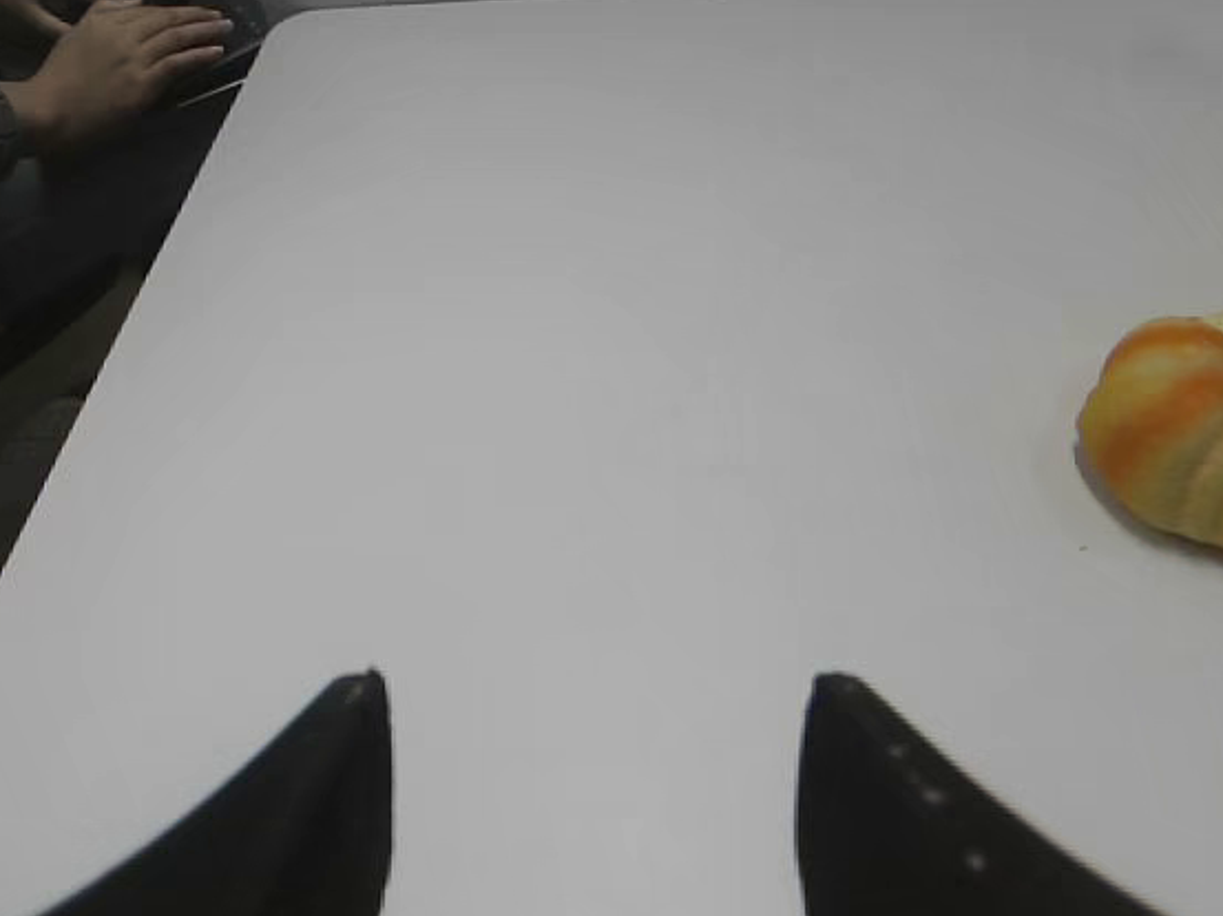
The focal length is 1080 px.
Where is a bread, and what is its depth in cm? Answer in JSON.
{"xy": [1193, 434], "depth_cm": 32.9}
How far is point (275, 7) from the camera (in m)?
0.716
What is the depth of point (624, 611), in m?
0.368
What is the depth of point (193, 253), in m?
0.533
